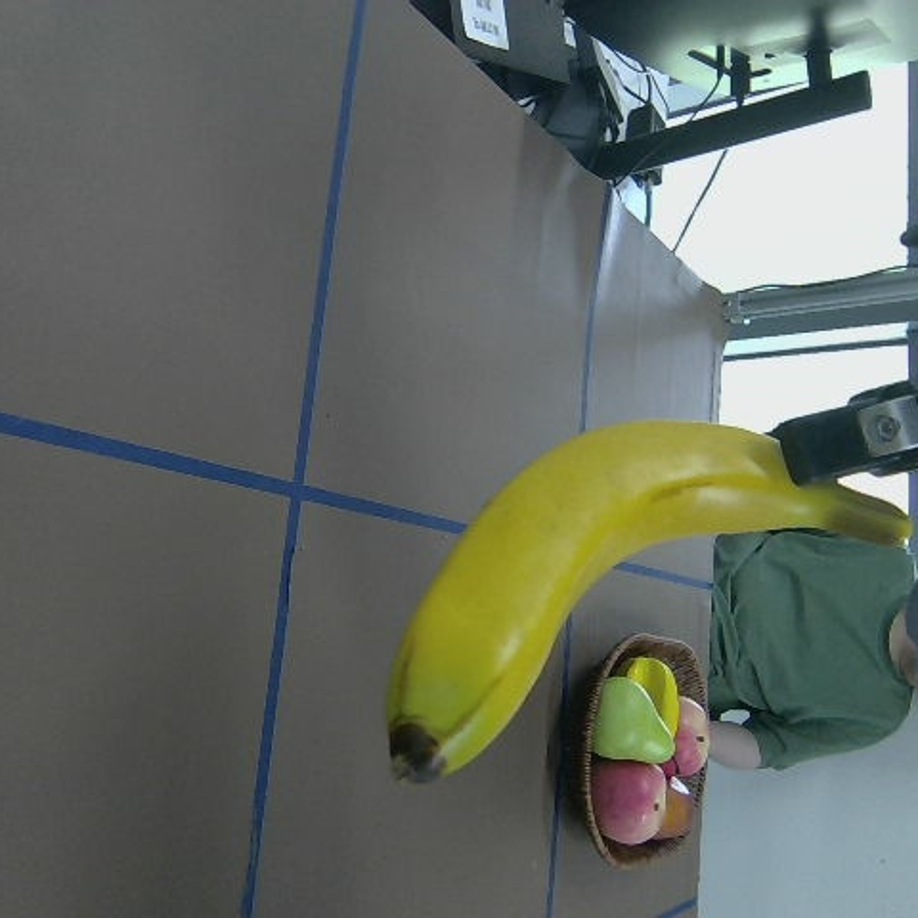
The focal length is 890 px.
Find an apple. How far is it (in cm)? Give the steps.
Pixel: (626, 788)
Edges: (629, 760), (629, 844)
Size in the image = 844 - 760 = 84 px
True size ≈ 8.3 cm
Depth = focal length · true size / size in the image = 890 · 8.3 / 84 = 87.9 cm
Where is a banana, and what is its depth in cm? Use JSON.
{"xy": [620, 488], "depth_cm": 29.1}
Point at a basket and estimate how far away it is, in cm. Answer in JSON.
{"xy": [676, 655], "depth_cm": 100.0}
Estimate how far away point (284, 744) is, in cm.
58.3
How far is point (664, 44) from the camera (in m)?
0.926
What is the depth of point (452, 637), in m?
0.237
